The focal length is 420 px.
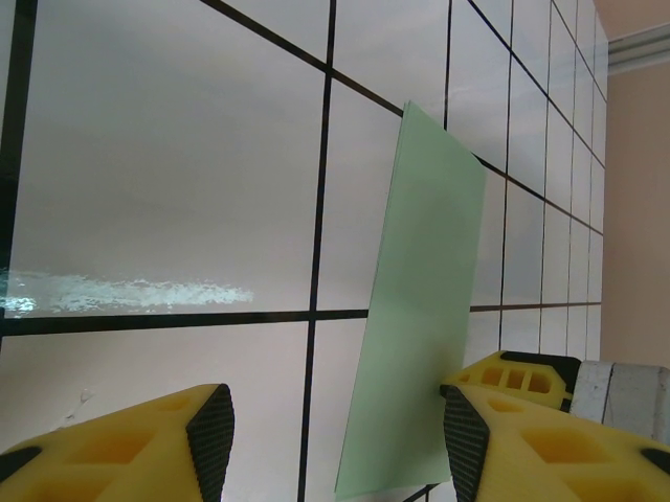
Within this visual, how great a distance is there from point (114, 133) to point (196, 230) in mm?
34

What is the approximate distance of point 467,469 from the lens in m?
0.078

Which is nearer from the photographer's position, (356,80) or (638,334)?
(356,80)

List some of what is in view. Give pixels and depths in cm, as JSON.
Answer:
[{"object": "white tiles", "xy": [157, 188], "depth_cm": 11.7}]

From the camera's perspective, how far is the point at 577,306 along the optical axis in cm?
49.0

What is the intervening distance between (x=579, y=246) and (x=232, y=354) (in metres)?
0.491

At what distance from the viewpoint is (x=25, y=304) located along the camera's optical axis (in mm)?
95

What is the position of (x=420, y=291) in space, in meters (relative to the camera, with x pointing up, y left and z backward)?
(-0.020, -0.047, -0.223)

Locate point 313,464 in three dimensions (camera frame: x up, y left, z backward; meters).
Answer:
(-0.085, 0.008, -0.164)

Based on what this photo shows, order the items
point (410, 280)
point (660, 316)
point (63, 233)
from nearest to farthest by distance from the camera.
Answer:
point (63, 233), point (410, 280), point (660, 316)

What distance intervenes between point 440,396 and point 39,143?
0.738ft

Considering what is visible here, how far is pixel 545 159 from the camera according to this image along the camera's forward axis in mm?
392

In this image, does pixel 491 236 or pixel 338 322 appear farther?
pixel 491 236

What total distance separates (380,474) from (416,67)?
0.681 ft

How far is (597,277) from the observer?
57.8cm

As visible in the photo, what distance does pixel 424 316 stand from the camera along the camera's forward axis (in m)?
0.227

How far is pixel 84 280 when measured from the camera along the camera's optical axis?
10.4 cm

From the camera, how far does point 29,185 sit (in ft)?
0.312
